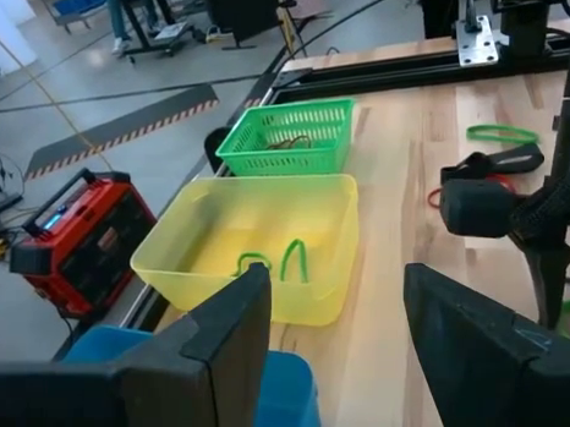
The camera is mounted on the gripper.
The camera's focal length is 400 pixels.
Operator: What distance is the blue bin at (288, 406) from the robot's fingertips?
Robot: about 20.3 cm
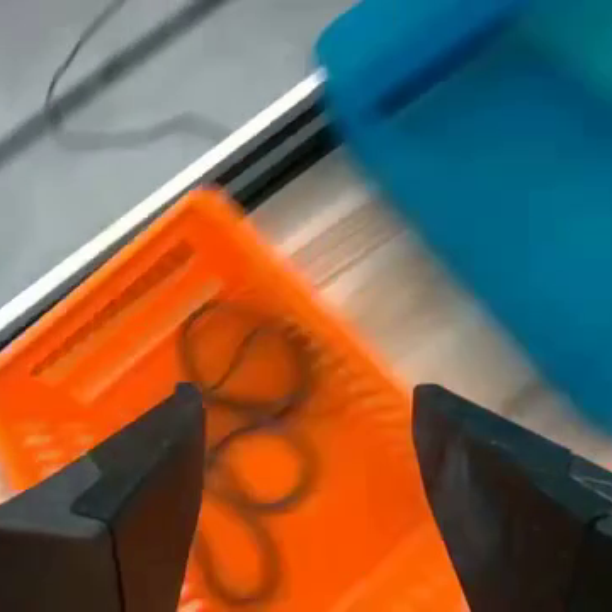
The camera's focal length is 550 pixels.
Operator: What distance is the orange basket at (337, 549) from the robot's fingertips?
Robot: about 11.4 cm
